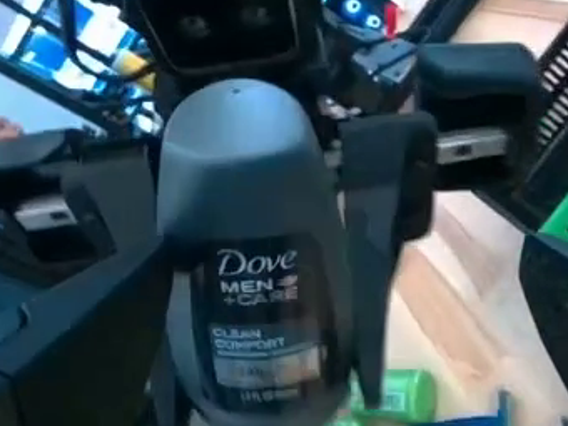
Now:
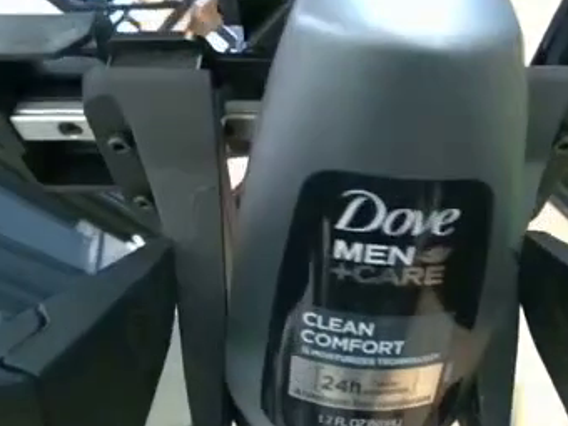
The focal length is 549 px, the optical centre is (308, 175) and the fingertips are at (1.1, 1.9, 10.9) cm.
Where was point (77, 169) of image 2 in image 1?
[67, 246]
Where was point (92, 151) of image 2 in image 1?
[76, 230]
